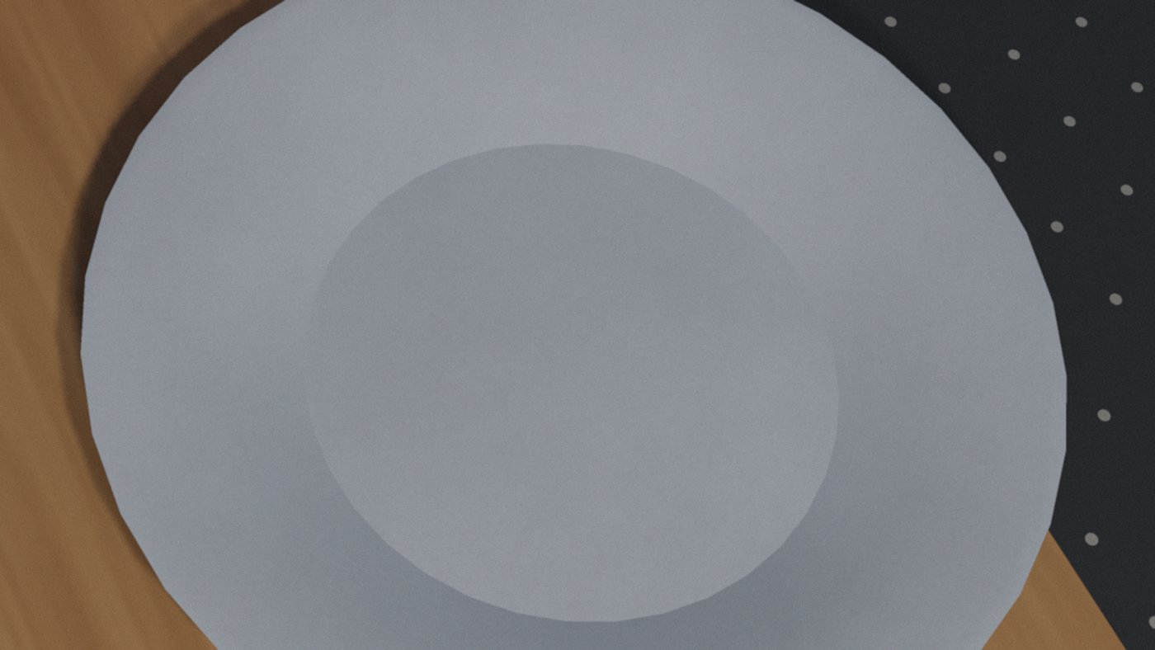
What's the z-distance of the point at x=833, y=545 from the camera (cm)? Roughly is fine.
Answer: Depth: 37 cm.
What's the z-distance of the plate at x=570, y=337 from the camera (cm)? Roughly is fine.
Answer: It's about 39 cm away.
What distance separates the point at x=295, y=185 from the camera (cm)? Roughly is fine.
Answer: Maybe 39 cm.
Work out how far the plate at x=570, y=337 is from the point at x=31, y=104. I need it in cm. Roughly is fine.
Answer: ~11 cm
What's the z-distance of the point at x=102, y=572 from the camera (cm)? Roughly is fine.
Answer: The depth is 36 cm.
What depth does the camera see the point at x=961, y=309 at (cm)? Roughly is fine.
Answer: Close to 39 cm.
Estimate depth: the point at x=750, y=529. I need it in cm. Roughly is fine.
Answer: Its depth is about 38 cm.
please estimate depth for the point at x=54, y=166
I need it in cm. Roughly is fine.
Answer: It's roughly 40 cm from the lens.
